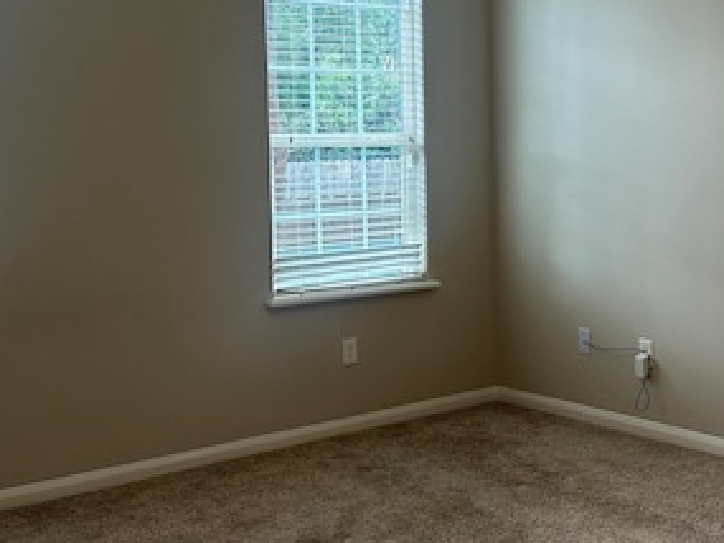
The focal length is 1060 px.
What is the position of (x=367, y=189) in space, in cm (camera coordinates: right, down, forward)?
(3, -37, 478)

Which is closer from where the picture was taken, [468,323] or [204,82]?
[204,82]

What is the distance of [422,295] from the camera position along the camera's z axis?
4961 mm

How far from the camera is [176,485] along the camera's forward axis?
165 inches

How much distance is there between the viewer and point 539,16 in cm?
478

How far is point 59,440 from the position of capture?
411 centimetres

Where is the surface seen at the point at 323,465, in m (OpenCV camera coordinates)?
(-0.14, 0.76, 4.31)

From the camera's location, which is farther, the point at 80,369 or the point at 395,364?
the point at 395,364

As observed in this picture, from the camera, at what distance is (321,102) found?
4.61 m

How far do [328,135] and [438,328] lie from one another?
1071 mm

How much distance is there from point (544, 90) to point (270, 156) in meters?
1.31

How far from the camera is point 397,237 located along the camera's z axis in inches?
193

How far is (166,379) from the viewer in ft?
14.2

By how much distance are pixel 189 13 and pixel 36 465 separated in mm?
1785

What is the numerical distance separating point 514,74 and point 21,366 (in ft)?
8.17

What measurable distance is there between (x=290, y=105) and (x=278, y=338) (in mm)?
989

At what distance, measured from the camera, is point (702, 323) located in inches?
165

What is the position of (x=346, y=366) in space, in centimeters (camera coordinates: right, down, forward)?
(-6, 41, 477)

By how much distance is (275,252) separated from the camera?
4.55m

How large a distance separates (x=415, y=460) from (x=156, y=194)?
4.81ft

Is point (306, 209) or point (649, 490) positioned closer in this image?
point (649, 490)
